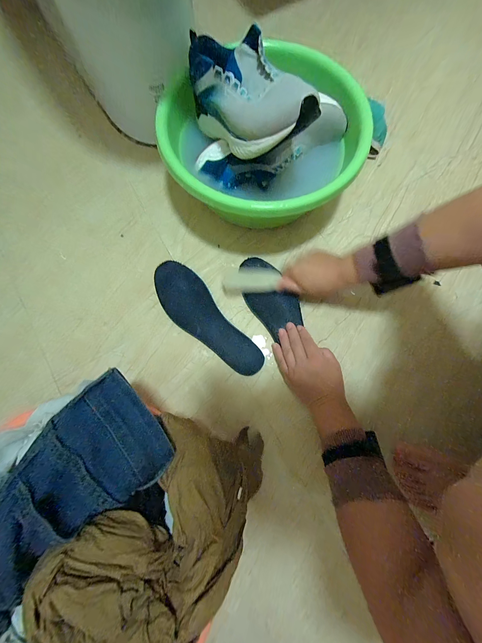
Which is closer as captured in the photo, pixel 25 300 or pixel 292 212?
pixel 292 212

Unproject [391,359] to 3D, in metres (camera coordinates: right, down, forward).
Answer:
(0.289, 0.072, 0.455)

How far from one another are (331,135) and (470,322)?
0.460 meters

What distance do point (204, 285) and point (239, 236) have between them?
13.8 centimetres

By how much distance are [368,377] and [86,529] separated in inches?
17.64

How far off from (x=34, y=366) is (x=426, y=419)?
711 mm

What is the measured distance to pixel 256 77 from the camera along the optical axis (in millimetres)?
374

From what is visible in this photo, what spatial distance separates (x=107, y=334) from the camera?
0.455 metres

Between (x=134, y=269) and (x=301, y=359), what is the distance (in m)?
0.373

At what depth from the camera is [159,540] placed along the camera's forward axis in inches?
9.90

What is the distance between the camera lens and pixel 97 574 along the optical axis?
0.696 ft

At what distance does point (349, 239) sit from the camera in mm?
503

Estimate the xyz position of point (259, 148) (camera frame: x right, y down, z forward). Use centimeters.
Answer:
(2.7, -24.9, 34.1)

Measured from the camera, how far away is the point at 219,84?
35.8 centimetres

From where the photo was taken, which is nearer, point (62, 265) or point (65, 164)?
point (62, 265)

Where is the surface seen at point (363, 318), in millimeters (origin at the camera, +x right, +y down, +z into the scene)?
(241, -5, 469)

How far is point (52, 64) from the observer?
0.564 meters

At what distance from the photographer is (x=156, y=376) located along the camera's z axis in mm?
437

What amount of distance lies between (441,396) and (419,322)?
14.6cm

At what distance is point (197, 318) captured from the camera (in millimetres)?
462

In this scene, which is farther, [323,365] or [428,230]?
[323,365]

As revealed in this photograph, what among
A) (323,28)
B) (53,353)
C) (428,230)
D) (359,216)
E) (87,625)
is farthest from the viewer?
(323,28)

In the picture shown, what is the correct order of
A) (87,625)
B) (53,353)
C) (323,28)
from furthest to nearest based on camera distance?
1. (323,28)
2. (53,353)
3. (87,625)
